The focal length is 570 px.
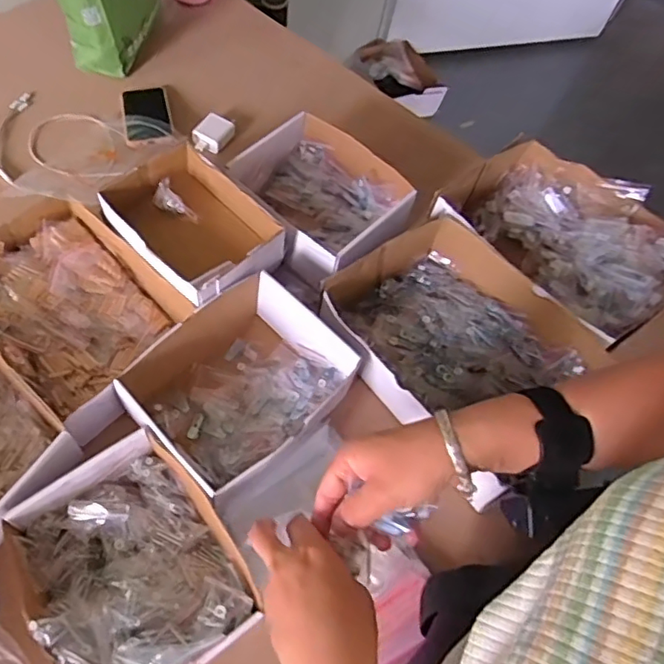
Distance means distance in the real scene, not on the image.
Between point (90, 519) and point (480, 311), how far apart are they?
20.79 inches

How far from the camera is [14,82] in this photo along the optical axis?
34.00 inches

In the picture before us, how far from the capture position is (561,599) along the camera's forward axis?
0.964 ft

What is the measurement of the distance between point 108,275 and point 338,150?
1.240 feet

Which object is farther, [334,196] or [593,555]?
[334,196]

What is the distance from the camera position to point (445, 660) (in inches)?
17.10

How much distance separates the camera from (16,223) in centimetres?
69.4

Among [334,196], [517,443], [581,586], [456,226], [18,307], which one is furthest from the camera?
[334,196]

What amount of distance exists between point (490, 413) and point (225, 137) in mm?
672

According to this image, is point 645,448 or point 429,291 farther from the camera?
point 429,291

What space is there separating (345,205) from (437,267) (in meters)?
0.164

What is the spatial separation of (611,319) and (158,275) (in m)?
0.564

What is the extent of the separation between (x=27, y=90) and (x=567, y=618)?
1012 millimetres

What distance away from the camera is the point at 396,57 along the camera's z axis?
1940mm

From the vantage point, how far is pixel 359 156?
81.8 centimetres

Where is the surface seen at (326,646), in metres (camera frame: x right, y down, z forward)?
(-0.006, 0.193, 0.358)

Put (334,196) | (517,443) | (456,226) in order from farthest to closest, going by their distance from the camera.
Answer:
1. (334,196)
2. (456,226)
3. (517,443)

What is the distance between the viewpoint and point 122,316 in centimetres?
70.5

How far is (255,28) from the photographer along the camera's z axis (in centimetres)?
101.0

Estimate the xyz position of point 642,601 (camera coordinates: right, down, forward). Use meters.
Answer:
(0.126, 0.111, 0.262)

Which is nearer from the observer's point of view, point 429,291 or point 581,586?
point 581,586

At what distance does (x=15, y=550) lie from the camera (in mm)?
514

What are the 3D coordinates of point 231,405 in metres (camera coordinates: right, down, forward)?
(-0.125, 0.088, 0.684)
